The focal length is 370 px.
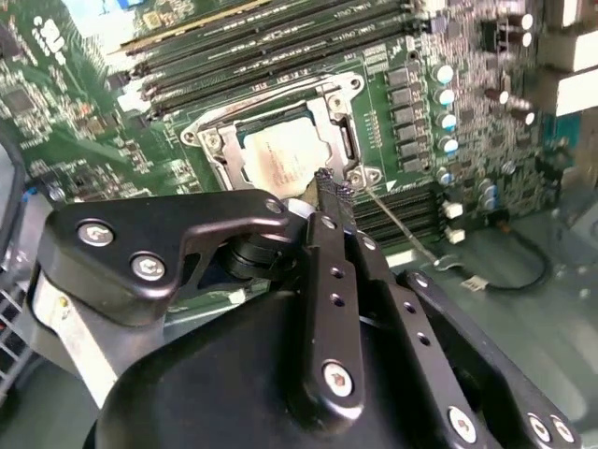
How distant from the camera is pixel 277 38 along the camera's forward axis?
17.9cm

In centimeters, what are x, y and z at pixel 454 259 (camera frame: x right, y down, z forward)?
(10.0, 2.4, 23.6)

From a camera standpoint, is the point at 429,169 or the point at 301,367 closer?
the point at 301,367

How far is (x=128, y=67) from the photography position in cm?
17.4

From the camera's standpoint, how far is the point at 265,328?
75mm

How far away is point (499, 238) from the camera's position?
24.0 cm

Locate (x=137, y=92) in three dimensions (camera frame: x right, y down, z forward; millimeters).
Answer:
(-76, -62, 177)

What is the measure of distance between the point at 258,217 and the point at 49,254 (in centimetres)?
5.1

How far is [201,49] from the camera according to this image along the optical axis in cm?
17.8

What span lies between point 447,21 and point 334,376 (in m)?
0.186

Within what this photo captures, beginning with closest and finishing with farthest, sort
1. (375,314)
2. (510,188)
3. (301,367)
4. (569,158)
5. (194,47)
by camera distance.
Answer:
(301,367)
(375,314)
(194,47)
(569,158)
(510,188)

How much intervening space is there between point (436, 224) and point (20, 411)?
0.979 ft

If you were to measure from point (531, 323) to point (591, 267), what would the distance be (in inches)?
1.63

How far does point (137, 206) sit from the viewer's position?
0.084 m

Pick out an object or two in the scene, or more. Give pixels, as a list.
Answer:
- thin wire locking lever (402, 225)

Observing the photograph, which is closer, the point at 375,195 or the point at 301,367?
the point at 301,367

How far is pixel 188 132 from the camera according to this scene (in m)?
0.202

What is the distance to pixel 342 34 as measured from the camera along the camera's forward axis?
0.180 meters
